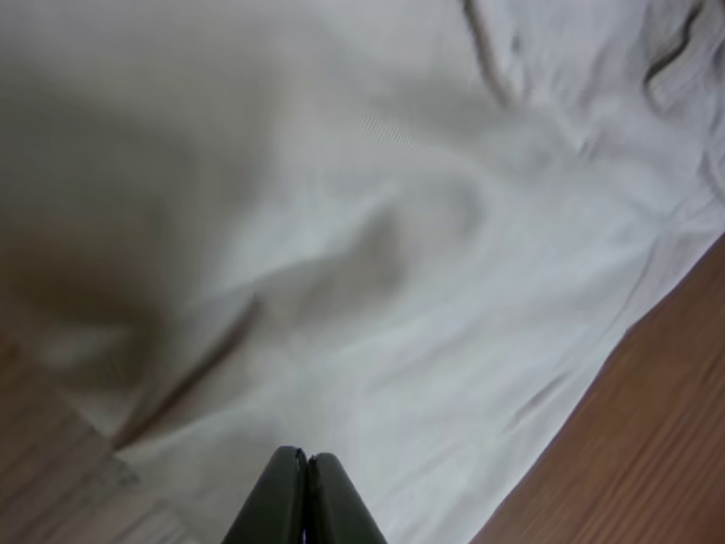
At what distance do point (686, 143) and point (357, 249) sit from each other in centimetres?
18.5

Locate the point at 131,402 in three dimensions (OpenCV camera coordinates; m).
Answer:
(-0.066, 0.037, 0.148)

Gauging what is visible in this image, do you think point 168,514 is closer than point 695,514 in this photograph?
Yes

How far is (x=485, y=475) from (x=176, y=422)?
0.131 metres

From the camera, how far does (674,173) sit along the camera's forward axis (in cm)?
26.8

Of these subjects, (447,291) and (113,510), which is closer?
(113,510)

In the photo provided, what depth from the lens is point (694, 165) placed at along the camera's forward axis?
27.5 centimetres

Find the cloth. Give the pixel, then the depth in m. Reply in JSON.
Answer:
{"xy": [324, 201], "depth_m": 0.175}

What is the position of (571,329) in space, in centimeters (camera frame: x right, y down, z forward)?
(8.9, 2.5, 24.2)

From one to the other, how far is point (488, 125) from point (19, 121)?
0.155m

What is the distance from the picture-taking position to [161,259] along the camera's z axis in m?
0.149

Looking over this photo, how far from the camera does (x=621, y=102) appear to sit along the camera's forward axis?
244mm

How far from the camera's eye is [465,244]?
0.206 meters

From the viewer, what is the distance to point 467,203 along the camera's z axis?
0.205 meters

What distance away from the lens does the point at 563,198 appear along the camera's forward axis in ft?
0.756

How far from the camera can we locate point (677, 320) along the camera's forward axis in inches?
11.07

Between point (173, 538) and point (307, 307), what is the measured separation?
82 millimetres

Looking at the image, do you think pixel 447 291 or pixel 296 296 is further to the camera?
pixel 447 291
